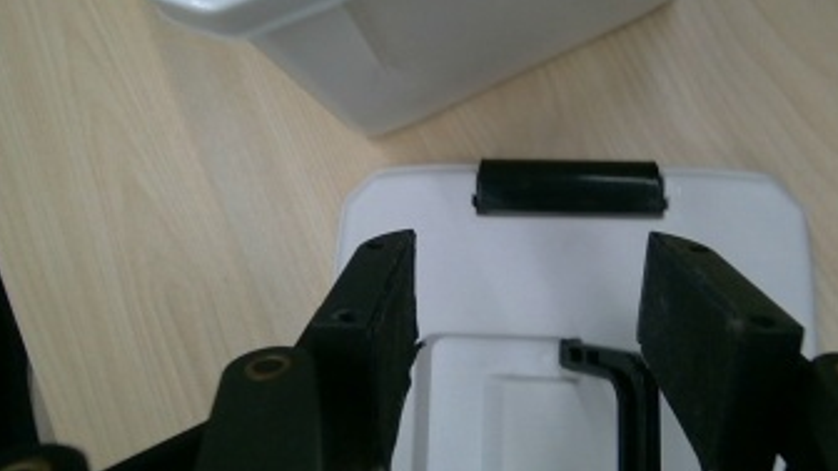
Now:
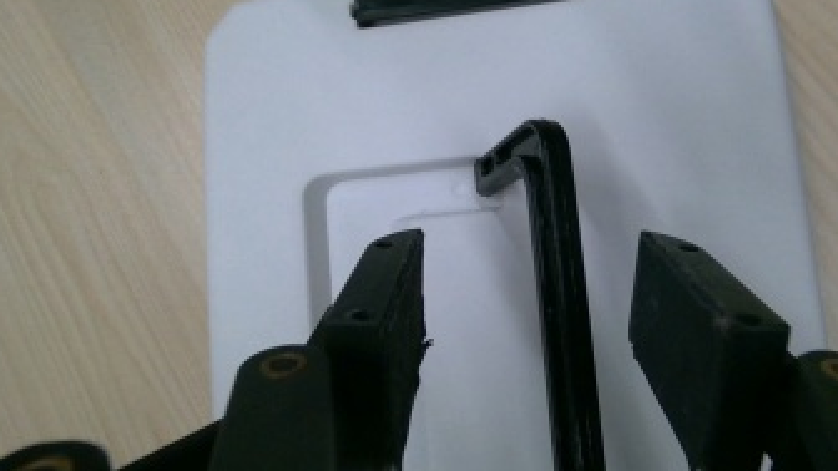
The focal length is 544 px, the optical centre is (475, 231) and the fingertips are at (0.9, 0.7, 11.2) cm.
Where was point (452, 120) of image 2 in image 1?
[545, 303]
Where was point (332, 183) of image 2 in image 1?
[438, 338]
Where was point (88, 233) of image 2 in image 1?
[210, 332]
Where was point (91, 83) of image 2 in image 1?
[228, 204]
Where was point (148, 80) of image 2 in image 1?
[278, 208]
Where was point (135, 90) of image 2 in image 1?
[266, 217]
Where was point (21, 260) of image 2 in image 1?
[148, 347]
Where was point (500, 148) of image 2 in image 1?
[588, 351]
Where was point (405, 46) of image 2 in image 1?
[515, 235]
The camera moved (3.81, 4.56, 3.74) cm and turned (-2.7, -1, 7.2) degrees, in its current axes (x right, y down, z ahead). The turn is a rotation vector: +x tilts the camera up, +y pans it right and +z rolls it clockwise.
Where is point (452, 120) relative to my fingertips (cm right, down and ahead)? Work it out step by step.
Same point in image 1: (545, 303)
Lens distortion: small
Corrected for the turn = (545, 303) rotated by (2.7, 1, -7.2) degrees = (561, 267)
Parallax in y = 267 - 120 = 147 px
Pixels from centre = 267 - 231 = 36 px
Depth = (focal length * move down - pixels from centre * move ahead) / parallax = (544 * 4.56 - 36 * 3.74) / 147 = (2480.64 - 134.64) / 147 = 2346 / 147 = 16.0 cm
Right of the camera = (x - centre x) * depth / focal length = (452 - 475) * 16.0 / 544 = -0.7 cm
Down from the camera = (y - centre y) * depth / focal length = (120 - 231) * 16.0 / 544 = -3.3 cm
From the fingertips = (right, down, depth) - fingertips = (-0.7, -3.3, 16.0) - (0.9, 0.7, 11.2) = (-1.6, -4.0, 4.8) cm
Would closing now pinch that exact spot? no
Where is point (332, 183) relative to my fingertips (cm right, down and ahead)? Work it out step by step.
Same point in image 1: (438, 338)
Lens distortion: small
Corrected for the turn = (438, 338) rotated by (2.7, 1, -7.2) degrees = (460, 315)
Parallax in y = 315 - 183 = 132 px
Pixels from centre = 315 - 231 = 84 px
Depth = (focal length * move down - pixels from centre * move ahead) / parallax = (544 * 4.56 - 84 * 3.74) / 132 = (2480.64 - 314.16) / 132 = 2166.48 / 132 = 16.4 cm
Right of the camera = (x - centre x) * depth / focal length = (332 - 475) * 16.4 / 544 = -4.3 cm
Down from the camera = (y - centre y) * depth / focal length = (183 - 231) * 16.4 / 544 = -1.4 cm
From the fingertips = (right, down, depth) - fingertips = (-4.3, -1.4, 16.4) - (0.9, 0.7, 11.2) = (-5.2, -2.1, 5.2) cm
Would closing now pinch that exact spot? no
